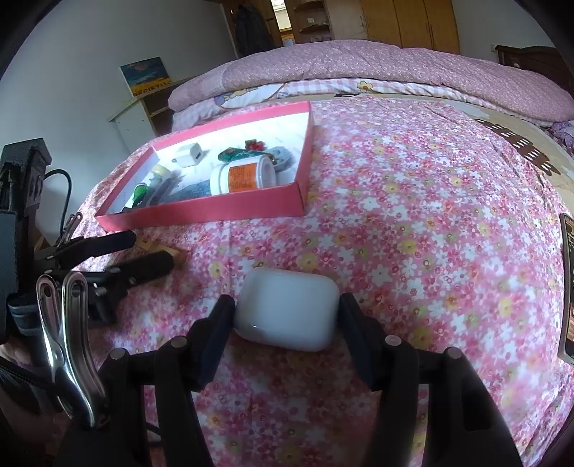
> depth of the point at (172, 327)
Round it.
about 5 in
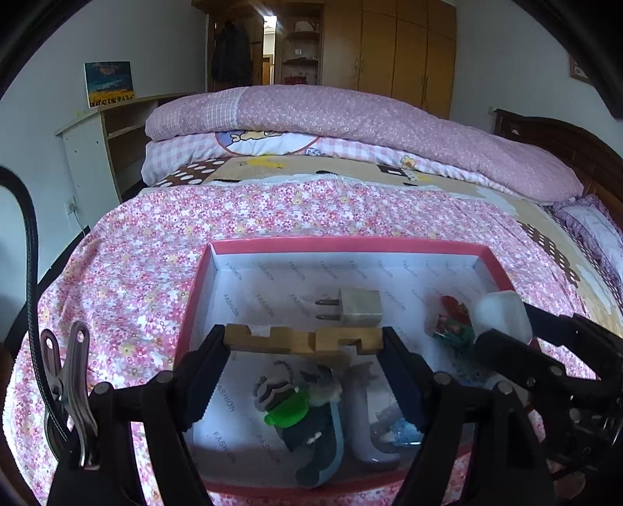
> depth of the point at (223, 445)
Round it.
about 4 in
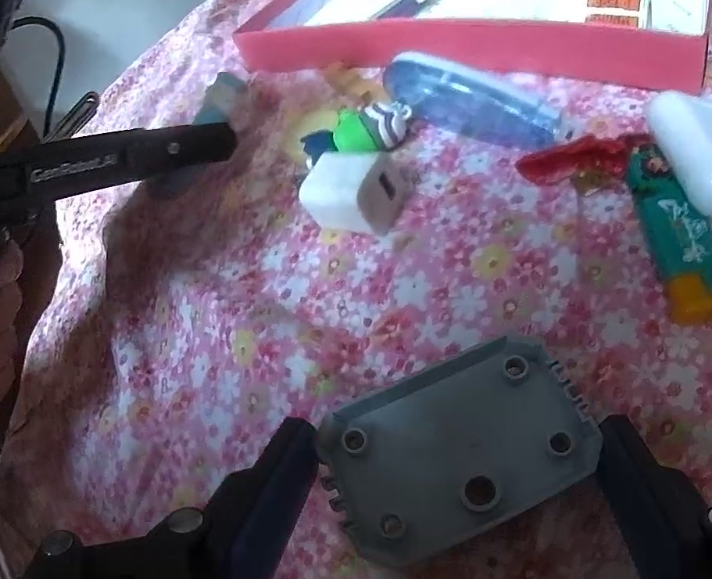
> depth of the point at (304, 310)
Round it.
about 7 in
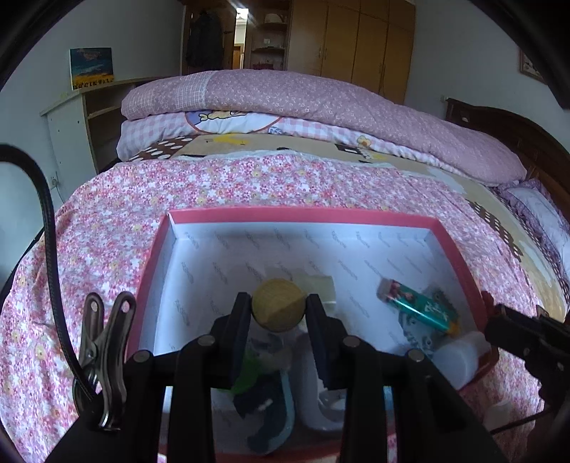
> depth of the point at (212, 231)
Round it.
about 7 in
